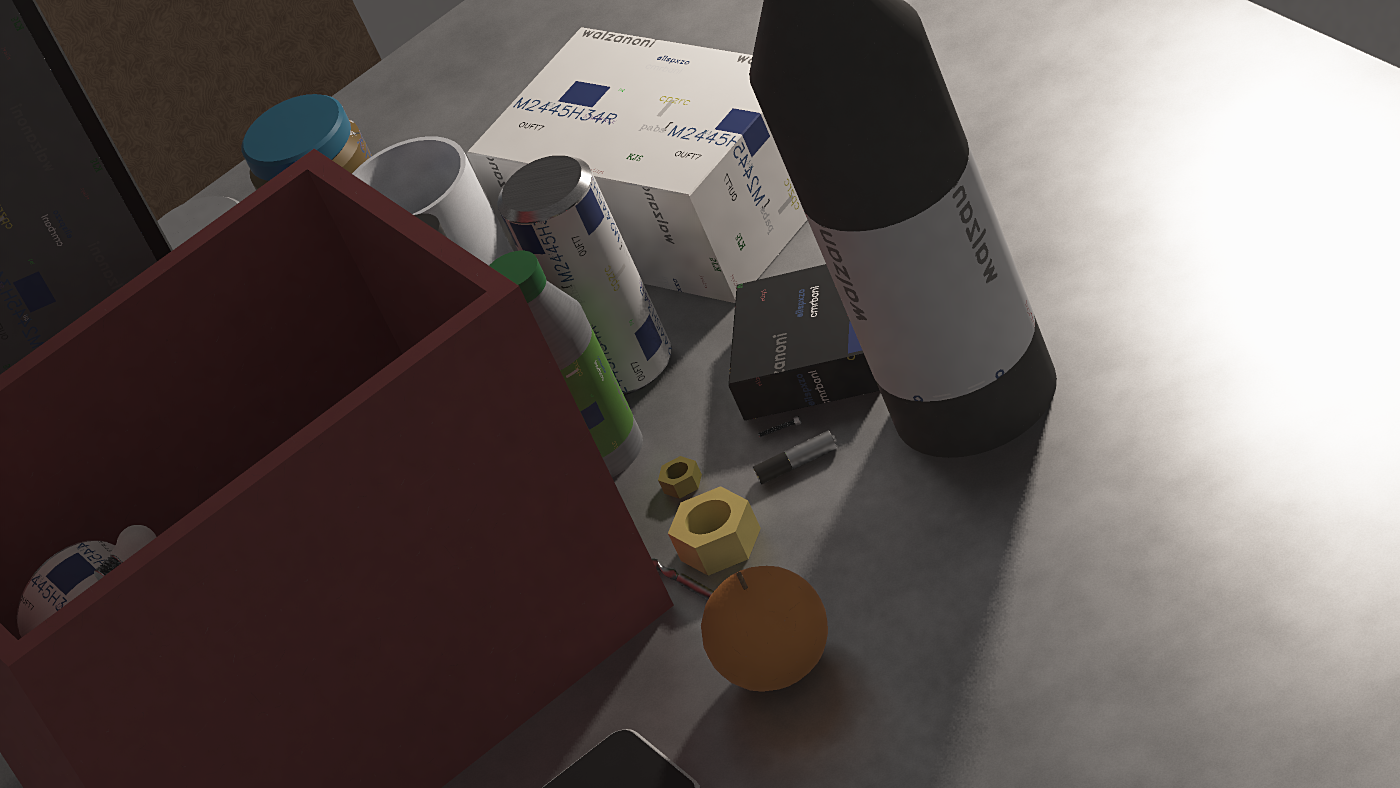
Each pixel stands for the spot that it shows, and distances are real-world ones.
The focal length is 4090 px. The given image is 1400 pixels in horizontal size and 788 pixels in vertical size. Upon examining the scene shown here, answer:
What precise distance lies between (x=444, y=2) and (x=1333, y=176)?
227.0 cm

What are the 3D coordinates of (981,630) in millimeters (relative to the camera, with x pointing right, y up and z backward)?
(137, -115, -1988)

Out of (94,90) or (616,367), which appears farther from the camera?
(94,90)

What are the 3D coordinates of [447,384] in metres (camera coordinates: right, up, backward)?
(-0.120, 0.005, -1.943)

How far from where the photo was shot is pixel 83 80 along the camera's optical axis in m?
4.04

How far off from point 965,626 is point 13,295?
0.53 m

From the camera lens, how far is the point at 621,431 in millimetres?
2163

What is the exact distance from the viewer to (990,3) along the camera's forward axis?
2376 millimetres

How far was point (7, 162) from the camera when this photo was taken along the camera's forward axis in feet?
6.86

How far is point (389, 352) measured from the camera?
7.070 feet

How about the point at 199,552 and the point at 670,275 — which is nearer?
the point at 199,552

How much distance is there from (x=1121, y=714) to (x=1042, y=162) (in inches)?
17.07

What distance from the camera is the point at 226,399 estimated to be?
6.913ft

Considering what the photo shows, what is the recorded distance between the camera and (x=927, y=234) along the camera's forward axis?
2.00 metres

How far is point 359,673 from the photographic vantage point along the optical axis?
1.98 meters

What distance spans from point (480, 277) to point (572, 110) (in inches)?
13.84

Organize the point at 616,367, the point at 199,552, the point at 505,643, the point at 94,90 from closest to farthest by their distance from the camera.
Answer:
1. the point at 199,552
2. the point at 505,643
3. the point at 616,367
4. the point at 94,90
